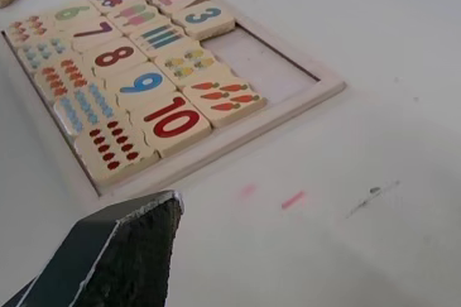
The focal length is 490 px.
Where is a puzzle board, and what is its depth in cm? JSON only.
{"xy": [152, 76], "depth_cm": 24.9}
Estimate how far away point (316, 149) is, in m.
0.21
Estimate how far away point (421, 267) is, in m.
0.16
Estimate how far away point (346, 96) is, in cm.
22.8
